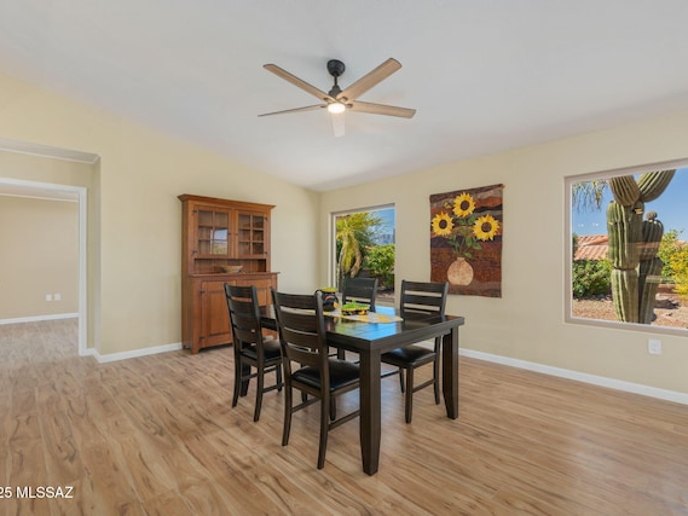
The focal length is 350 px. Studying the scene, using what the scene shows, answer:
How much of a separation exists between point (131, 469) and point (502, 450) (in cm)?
221

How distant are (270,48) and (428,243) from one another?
9.35ft

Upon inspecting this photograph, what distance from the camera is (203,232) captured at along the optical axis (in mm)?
4735

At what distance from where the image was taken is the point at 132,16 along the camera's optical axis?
103 inches

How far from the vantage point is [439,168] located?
445 cm

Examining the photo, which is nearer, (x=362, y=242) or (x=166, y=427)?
(x=166, y=427)

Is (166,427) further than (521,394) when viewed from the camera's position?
No

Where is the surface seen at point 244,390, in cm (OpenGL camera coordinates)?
(-85, -115, -308)

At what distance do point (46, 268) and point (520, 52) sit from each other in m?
8.23

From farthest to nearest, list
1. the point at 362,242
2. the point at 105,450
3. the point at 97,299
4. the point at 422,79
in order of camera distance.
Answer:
the point at 362,242, the point at 97,299, the point at 422,79, the point at 105,450

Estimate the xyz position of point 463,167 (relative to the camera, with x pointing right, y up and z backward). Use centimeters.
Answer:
(145, 109, -422)

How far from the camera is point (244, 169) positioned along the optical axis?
5333 millimetres

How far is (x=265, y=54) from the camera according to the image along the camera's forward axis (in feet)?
9.17

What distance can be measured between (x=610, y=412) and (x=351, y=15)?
341 cm

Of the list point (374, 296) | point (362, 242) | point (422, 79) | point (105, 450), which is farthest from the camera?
point (362, 242)

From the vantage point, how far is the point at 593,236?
3.36 meters

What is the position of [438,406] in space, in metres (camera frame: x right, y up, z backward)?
(0.76, -1.20, -2.83)

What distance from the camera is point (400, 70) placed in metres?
2.70

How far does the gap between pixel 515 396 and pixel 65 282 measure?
7.99 metres

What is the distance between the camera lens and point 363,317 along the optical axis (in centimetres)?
267

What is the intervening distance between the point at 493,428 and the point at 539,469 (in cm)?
48

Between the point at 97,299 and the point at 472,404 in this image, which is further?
the point at 97,299

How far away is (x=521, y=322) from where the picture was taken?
3711mm
